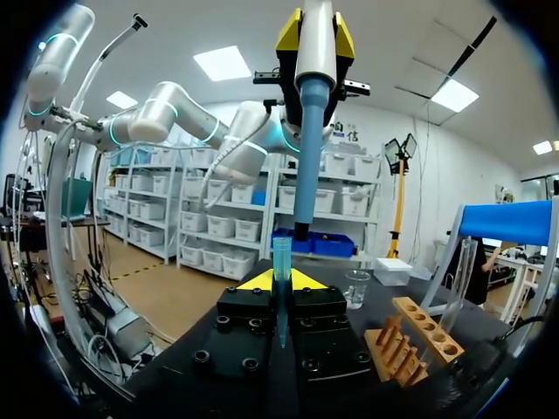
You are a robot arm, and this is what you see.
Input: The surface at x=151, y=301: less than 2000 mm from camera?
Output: Yep
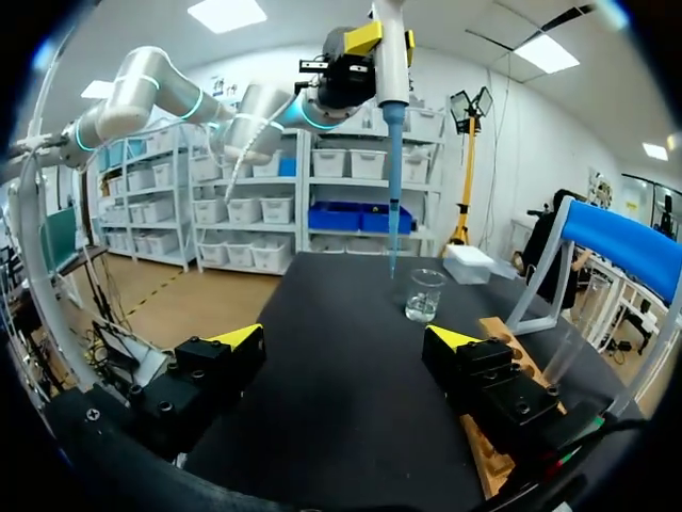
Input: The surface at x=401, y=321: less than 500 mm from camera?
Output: Yep
